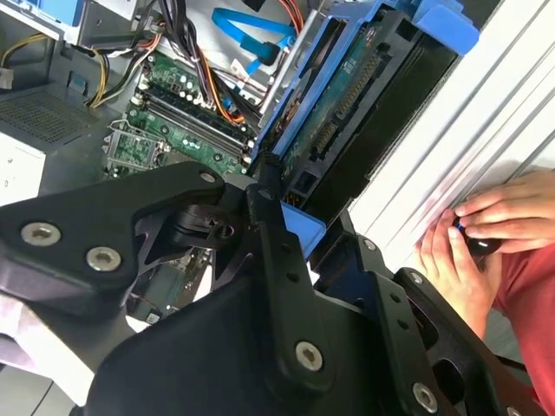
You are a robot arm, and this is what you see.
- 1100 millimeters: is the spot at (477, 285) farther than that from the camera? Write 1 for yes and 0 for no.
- 0
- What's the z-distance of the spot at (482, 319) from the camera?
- About 49.9 centimeters.
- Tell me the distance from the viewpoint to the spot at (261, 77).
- Close to 35.8 centimeters.
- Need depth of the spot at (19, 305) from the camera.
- The depth is 6.2 centimeters.
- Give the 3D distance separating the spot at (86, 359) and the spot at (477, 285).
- Straight line: 50.8 centimeters.
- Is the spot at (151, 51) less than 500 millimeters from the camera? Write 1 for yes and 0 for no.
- 1
